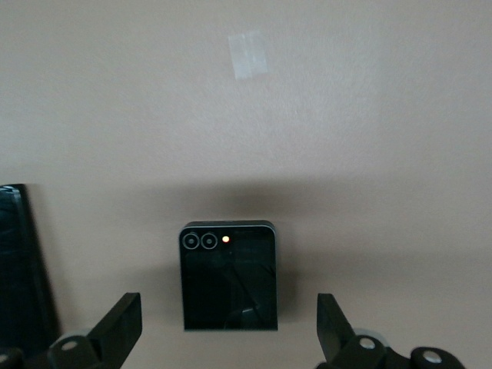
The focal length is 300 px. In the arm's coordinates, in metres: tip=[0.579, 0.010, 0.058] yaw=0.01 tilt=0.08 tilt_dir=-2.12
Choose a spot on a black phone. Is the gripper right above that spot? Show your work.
Black phone: pixel (227, 257)
Spot straight below the gripper: (236, 265)
Error right in the picture ≈ -0.006 m
Error up in the picture ≈ 0.007 m
Picture right, in the arm's axes = (cos(yaw), sin(yaw)) = (cos(0.01), sin(0.01)) = (1.000, 0.010)
Picture up, in the arm's axes = (-sin(yaw), cos(yaw)) = (-0.010, 1.000)
Move = error right × picture right + error up × picture up = -0.006 × (1.000, 0.010) + 0.007 × (-0.010, 1.000) = (-0.006, 0.007) m
Target = tip + move = (0.579, 0.010) + (-0.006, 0.007) = (0.573, 0.017) m
Length of the move = √((-0.006)² + 0.007²) = 0.009 m
Lined up (within 0.02 m)? 0.009 < 0.02, so yes
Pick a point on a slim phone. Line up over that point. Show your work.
Slim phone: pixel (29, 327)
Spot straight below the gripper: (236, 265)
Error right in the picture ≈ -0.168 m
Error up in the picture ≈ -0.056 m
Picture right, in the arm's axes = (cos(yaw), sin(yaw)) = (cos(0.01), sin(0.01)) = (1.000, 0.010)
Picture up, in the arm's axes = (-sin(yaw), cos(yaw)) = (-0.010, 1.000)
Move = error right × picture right + error up × picture up = -0.168 × (1.000, 0.010) + (-0.056) × (-0.010, 1.000) = (-0.167, -0.058) m
Target = tip + move = (0.579, 0.010) + (-0.167, -0.058) = (0.412, -0.048) m
Length of the move = √((-0.167)² + (-0.058)²) = 0.177 m
Lined up before moving (within 0.02 m)? 0.177 ≥ 0.02, so no
